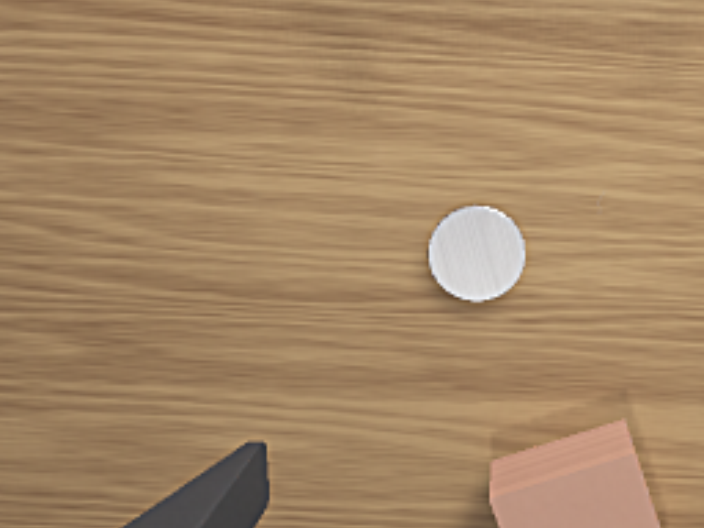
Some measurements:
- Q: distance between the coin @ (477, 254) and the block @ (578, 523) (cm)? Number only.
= 7
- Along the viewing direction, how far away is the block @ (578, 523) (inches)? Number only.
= 9
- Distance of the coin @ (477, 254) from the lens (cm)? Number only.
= 25
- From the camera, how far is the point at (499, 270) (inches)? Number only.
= 10
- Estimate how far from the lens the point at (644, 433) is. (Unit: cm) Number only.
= 25
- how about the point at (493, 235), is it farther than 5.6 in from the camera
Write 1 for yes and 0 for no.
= 1
